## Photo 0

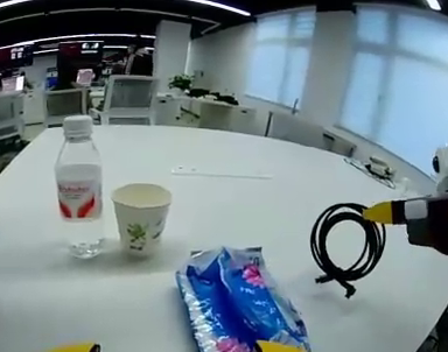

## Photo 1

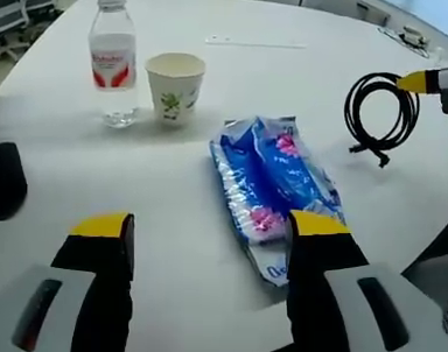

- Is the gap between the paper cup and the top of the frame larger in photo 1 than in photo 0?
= no
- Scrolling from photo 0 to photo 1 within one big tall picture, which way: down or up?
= down
